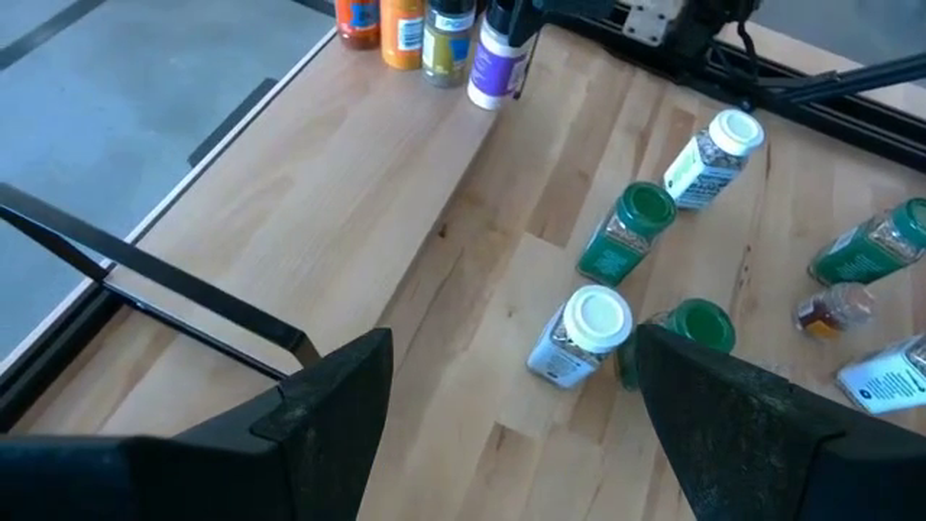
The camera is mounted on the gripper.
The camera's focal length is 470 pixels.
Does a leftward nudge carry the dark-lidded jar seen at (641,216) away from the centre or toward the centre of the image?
toward the centre
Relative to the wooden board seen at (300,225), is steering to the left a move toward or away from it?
toward
